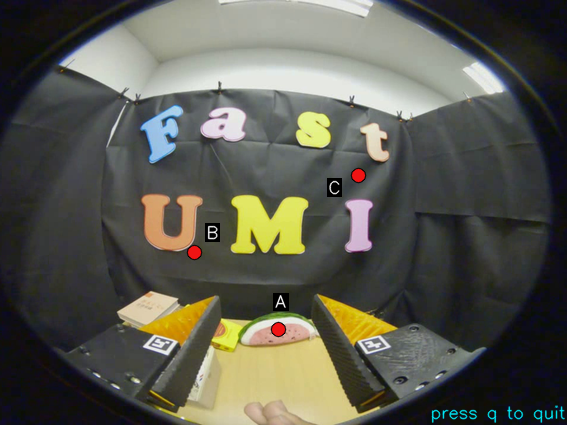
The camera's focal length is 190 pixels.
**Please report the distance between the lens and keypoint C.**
Somewhere near 36.5 inches.

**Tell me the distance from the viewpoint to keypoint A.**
The camera is 22.0 inches from keypoint A.

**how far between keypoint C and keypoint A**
It's about 35.1 inches.

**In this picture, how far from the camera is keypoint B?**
Keypoint B sits about 31.2 inches away.

